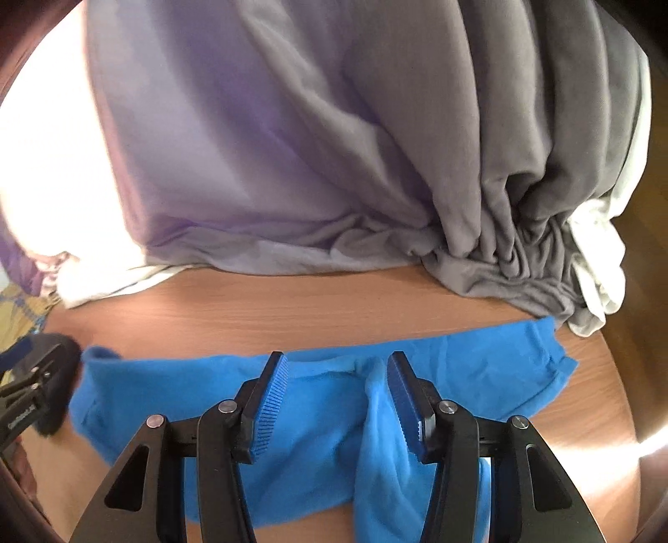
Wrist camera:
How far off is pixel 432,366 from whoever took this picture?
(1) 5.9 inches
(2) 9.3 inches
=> (2)
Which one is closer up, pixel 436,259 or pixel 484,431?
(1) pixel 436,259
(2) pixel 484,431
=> (2)
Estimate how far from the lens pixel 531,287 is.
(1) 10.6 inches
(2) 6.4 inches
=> (1)
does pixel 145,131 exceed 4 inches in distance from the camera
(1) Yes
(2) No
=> (1)
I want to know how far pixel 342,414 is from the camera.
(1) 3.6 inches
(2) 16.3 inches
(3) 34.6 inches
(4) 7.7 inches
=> (4)
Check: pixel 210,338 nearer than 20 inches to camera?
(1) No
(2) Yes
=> (2)
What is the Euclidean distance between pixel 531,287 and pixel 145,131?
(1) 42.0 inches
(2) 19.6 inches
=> (2)
